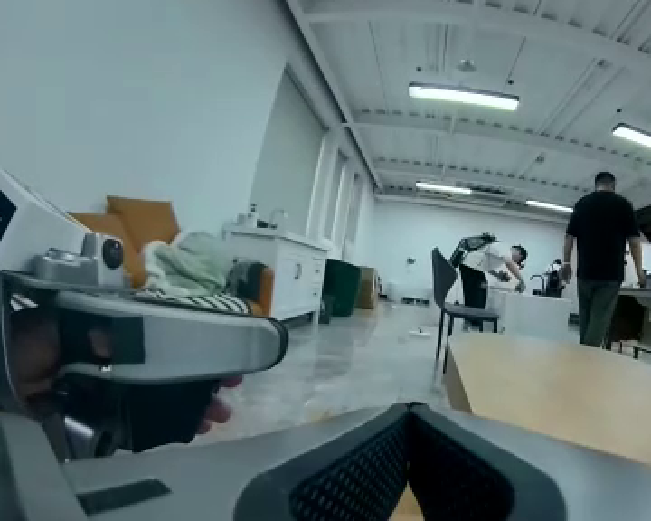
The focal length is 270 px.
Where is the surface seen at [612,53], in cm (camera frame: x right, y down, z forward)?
(215.7, -181.7, 111.0)

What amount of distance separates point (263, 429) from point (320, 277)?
1946 mm

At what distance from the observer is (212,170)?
1.914 m

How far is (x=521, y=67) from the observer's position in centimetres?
193.8

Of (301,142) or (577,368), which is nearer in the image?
(577,368)

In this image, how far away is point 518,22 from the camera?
1407 millimetres

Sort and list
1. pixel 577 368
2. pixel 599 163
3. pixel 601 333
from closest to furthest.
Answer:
pixel 577 368
pixel 601 333
pixel 599 163

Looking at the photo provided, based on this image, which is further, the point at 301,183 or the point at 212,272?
the point at 301,183

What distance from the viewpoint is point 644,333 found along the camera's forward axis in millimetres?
1310

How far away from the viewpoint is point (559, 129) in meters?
2.549

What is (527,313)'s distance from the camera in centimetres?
225.6

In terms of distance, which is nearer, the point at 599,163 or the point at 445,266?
the point at 445,266

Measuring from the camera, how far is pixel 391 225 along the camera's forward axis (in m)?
5.030

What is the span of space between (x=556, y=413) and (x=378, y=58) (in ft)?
11.109

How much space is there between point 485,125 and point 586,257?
104.41 inches

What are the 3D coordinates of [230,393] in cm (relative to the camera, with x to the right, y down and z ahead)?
(-44.3, 57.2, 117.4)

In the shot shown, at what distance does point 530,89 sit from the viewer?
2.164m

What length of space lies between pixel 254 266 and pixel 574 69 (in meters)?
3.291

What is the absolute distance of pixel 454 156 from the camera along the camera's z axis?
4.293 metres

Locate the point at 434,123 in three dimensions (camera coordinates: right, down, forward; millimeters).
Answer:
(1428, -1953, 3391)

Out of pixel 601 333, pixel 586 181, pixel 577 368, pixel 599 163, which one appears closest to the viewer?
pixel 577 368

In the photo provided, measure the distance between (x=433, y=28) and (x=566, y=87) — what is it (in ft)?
5.218

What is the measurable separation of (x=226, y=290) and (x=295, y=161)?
2250 millimetres
